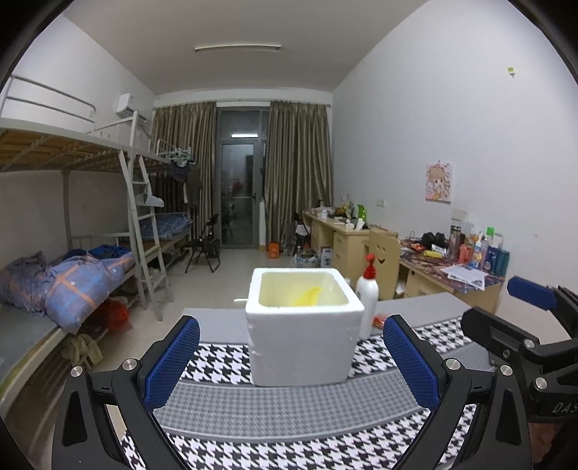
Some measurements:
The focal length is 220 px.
<question>The white foam box near <301, 334> is how far from the camera? No need to be exact.</question>
<answer>1ft.</answer>
<question>At what distance from the camera does pixel <260, 102> appear?
Options: 42ft | 22ft | 11ft</question>
<answer>11ft</answer>
<question>Compute the depth of pixel <112, 151> in camera coordinates.
Options: 4ft | 13ft | 7ft | 23ft</question>
<answer>4ft</answer>
<question>which of pixel <345, 399> and pixel <283, 79> does the camera see from farther away
Options: pixel <345, 399> | pixel <283, 79></question>
<answer>pixel <283, 79></answer>
<question>ok so pixel <285, 132> and pixel <447, 119>, which one is further away from the camera in this shot
Options: pixel <447, 119> | pixel <285, 132></question>
<answer>pixel <285, 132></answer>
